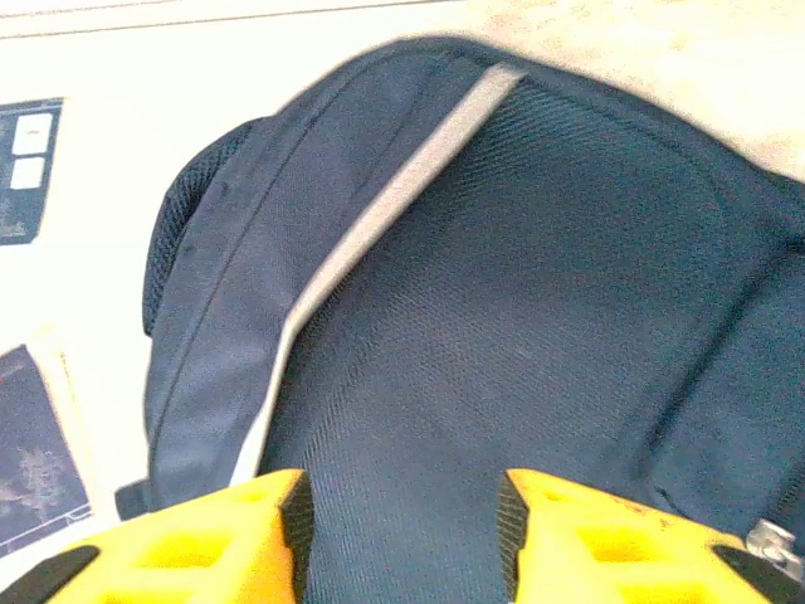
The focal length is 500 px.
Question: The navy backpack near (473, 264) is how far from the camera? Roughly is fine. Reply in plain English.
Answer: The distance from the camera to the navy backpack near (473, 264) comes out to 23 cm.

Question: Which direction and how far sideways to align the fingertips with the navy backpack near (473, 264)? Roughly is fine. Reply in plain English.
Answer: The arm's lateral step to align the jaws with the navy backpack near (473, 264) is 3 cm right.

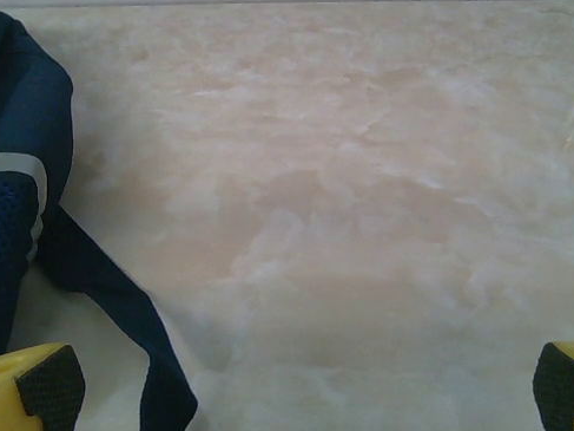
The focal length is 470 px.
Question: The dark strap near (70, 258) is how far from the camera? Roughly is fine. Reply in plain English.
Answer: The distance from the camera to the dark strap near (70, 258) comes out to 21 cm.

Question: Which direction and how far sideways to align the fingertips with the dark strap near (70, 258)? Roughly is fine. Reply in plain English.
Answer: The arm's lateral step to align the jaws with the dark strap near (70, 258) is 11 cm left.

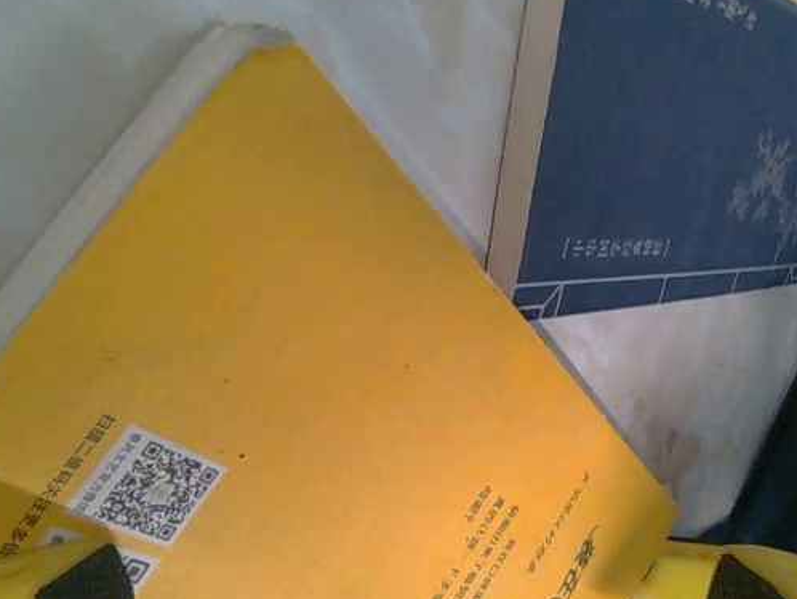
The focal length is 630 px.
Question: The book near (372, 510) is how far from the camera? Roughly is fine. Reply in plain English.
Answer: The distance from the camera to the book near (372, 510) comes out to 13 cm.

